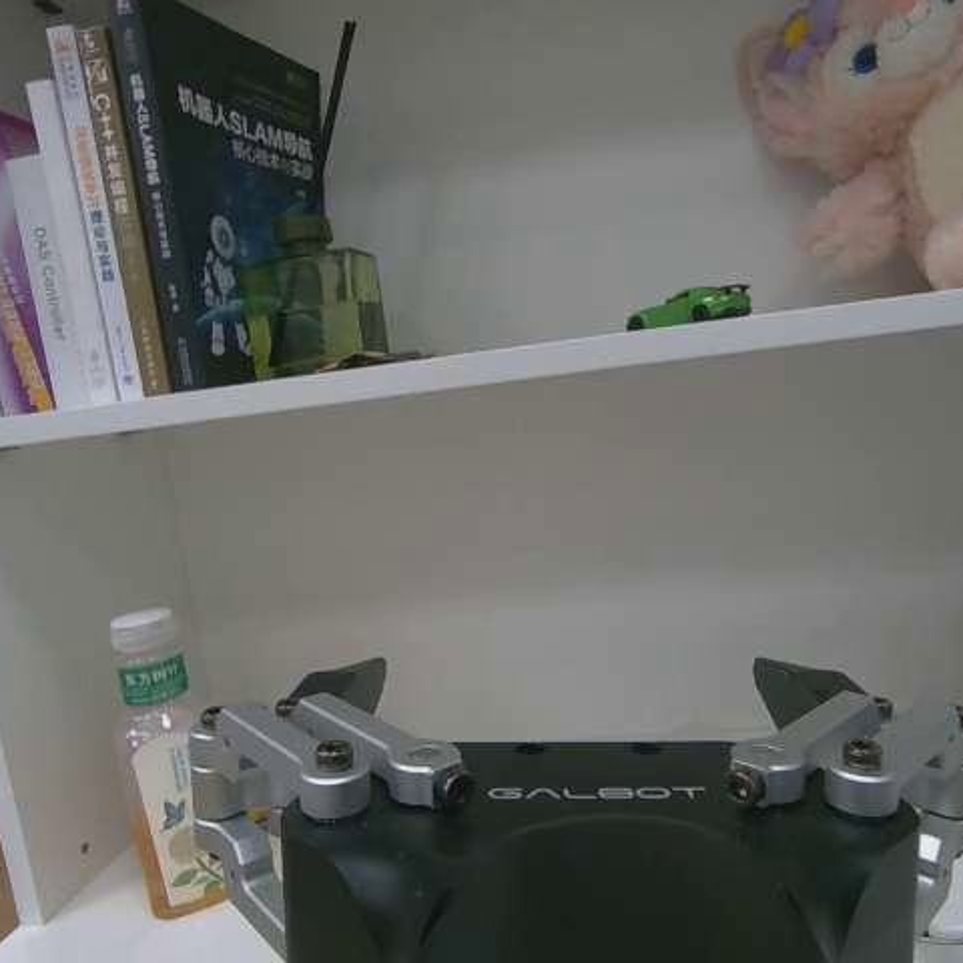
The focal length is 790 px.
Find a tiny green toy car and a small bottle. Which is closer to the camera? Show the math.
Tiny green toy car: at (699, 301), depth ≈ 47.3 cm
Small bottle: at (187, 881), depth ≈ 52.7 cm
Comparison: 47.3 < 52.7
Closer: tiny green toy car
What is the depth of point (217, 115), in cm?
54.9
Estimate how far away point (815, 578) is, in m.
0.666
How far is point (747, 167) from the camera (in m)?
0.624
